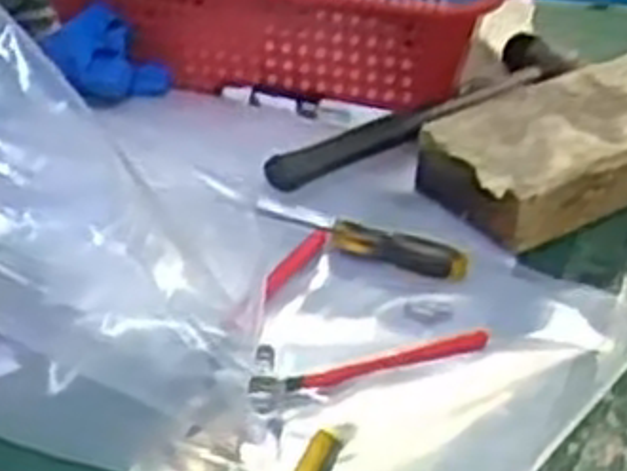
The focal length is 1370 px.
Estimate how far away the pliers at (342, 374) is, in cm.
69.1
